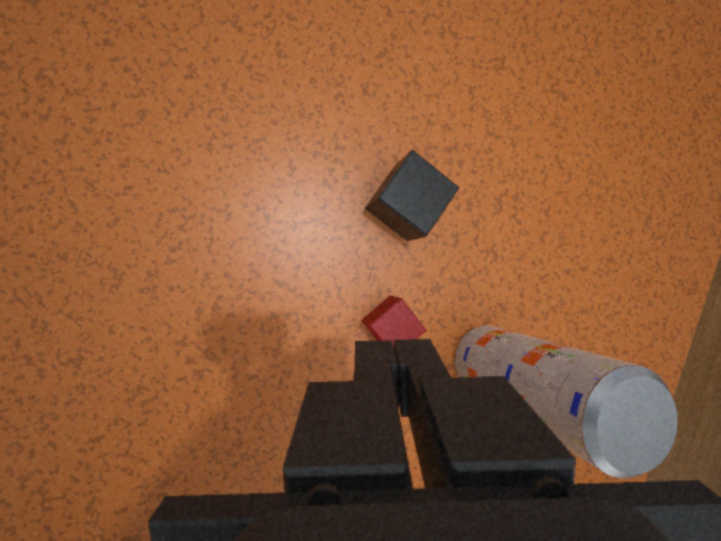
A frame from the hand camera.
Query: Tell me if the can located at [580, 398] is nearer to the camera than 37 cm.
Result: Yes
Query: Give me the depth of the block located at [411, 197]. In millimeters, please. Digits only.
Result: 242
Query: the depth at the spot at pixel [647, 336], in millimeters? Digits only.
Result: 334
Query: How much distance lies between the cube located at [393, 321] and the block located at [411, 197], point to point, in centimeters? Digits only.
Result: 8.5
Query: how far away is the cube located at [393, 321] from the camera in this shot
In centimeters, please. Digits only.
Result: 25.2
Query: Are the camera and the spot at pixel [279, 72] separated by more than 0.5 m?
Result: No
